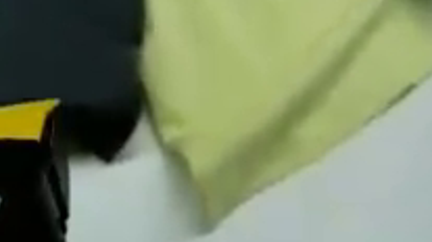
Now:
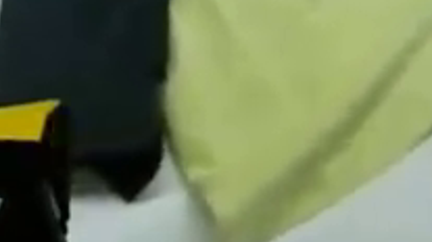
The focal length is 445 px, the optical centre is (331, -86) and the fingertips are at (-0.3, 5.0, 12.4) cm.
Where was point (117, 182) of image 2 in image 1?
[96, 146]
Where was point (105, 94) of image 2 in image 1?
[82, 61]
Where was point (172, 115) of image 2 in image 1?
[147, 78]
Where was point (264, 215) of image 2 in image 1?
[238, 174]
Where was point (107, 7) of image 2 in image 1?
out of view
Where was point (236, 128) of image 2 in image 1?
[210, 91]
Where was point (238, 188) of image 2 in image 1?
[213, 149]
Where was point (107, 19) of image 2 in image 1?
out of view
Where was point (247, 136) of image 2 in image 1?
[220, 99]
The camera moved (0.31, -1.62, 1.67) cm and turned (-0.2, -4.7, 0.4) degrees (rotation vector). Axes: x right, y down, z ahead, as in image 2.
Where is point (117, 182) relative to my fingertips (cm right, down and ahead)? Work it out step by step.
In image 1: (96, 146)
Lens distortion: too large to triangulate
Depth by eye ≈ 16.5 cm
Right of the camera ≈ -10.2 cm
Down from the camera ≈ 12.8 cm
From the fingertips = (right, down, depth) - fingertips = (-10.2, 12.8, 16.5) - (-0.3, 5.0, 12.4) = (-9.9, 7.8, 4.1) cm
Is that point where the fingertips would close? no
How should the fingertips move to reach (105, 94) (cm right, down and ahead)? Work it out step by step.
In image 1: (82, 61)
Lens distortion: too large to triangulate
Depth by eye ≈ 18.8 cm
Right of the camera ≈ -11.3 cm
Down from the camera ≈ 9.0 cm
From the fingertips = (right, down, depth) - fingertips = (-11.3, 9.0, 18.8) - (-0.3, 5.0, 12.4) = (-11.0, 4.0, 6.4) cm
Is that point where the fingertips would close? no
